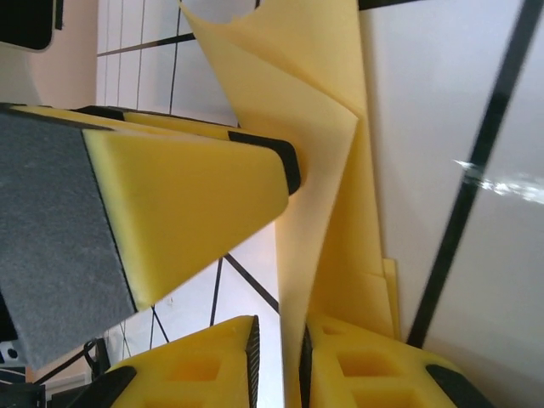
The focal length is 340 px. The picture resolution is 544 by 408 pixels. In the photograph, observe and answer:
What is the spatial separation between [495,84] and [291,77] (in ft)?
0.188

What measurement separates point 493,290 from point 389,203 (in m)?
0.029

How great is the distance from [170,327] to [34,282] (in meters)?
0.180

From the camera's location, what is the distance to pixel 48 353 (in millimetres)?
71

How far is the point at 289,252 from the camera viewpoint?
0.349 ft

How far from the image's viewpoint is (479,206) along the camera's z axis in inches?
2.58

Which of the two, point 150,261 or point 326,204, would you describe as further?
point 326,204

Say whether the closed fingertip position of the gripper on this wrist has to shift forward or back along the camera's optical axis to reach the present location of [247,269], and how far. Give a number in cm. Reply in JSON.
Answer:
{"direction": "forward", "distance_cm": 4.9}

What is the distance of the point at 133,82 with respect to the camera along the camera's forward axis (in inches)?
12.40

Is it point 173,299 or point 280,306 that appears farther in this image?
point 173,299

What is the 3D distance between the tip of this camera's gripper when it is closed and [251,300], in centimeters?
4.8

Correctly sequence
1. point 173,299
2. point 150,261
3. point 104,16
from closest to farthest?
point 150,261, point 173,299, point 104,16

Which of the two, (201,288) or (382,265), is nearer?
(382,265)

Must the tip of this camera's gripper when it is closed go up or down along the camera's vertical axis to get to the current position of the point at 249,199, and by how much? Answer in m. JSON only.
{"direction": "up", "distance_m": 0.036}

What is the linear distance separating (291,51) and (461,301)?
88mm

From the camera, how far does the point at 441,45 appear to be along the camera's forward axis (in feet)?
0.234

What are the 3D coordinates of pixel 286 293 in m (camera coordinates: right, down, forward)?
(0.005, 0.026, 0.101)

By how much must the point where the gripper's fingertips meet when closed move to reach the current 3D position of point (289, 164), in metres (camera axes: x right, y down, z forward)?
(0.003, -0.047, 0.008)

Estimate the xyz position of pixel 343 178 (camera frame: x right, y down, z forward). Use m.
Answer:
(0.020, -0.008, 0.091)

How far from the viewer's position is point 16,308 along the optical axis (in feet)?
0.229

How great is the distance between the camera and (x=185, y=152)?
2.59 inches

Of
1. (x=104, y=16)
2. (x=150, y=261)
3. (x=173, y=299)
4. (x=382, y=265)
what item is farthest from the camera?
(x=104, y=16)

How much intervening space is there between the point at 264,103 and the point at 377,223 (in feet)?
0.190

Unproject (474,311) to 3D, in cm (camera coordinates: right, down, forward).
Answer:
(4.1, 2.1, 6.7)

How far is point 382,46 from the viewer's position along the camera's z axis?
0.274ft

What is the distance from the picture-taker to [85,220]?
2.46 inches

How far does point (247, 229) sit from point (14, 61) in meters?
0.100
